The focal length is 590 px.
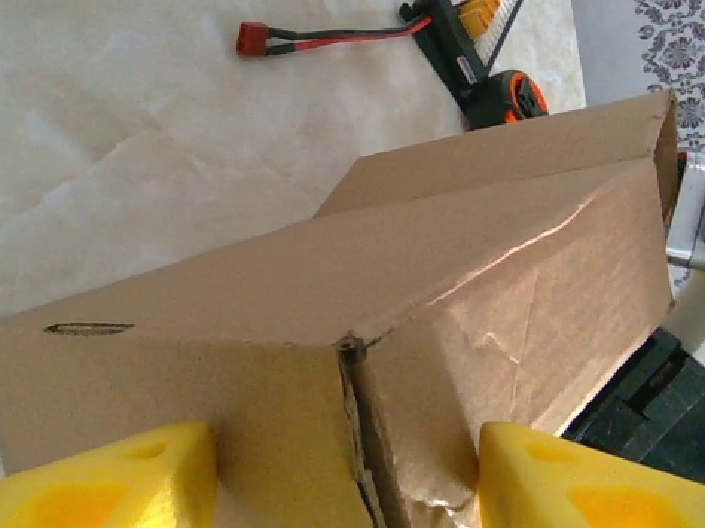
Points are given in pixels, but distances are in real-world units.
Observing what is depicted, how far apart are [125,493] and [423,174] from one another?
20.8cm

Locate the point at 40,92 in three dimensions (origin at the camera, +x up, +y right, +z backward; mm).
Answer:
(57, -103, -188)

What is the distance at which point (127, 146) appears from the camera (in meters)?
0.210

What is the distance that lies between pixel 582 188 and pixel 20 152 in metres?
0.170

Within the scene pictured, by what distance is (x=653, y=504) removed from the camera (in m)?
0.070

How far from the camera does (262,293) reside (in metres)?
0.119

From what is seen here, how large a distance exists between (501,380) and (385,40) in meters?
0.271

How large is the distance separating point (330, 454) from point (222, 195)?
0.178 metres

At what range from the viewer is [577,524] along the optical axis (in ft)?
0.210

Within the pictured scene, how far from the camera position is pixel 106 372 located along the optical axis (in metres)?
0.117

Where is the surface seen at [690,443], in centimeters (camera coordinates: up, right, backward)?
(-6.2, 11.7, -20.6)

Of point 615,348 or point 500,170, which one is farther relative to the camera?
point 500,170

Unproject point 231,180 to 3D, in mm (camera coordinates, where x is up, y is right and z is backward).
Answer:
(35, -51, -245)

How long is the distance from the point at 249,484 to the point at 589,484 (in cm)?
5.0

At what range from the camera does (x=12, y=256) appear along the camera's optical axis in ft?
0.592

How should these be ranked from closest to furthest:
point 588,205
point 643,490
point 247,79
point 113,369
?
1. point 643,490
2. point 113,369
3. point 588,205
4. point 247,79

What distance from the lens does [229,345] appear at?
3.48 inches

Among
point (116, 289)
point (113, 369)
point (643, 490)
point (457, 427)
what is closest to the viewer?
point (643, 490)

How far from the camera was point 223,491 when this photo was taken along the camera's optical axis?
9.7 centimetres

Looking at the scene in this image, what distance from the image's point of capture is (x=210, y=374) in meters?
0.093

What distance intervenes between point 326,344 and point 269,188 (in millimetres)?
193

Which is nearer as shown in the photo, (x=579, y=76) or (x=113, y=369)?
(x=113, y=369)

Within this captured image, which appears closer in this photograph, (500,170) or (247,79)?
(500,170)
